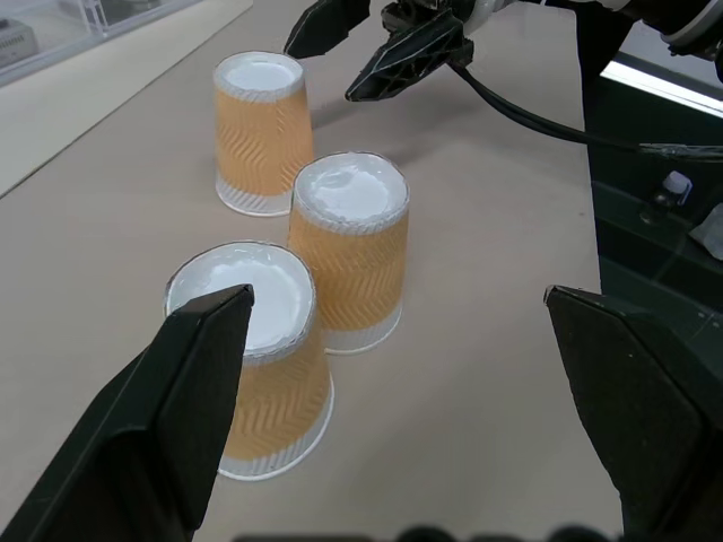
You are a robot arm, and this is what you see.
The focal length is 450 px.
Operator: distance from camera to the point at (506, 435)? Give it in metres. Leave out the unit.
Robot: 0.215
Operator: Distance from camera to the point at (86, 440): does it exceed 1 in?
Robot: yep
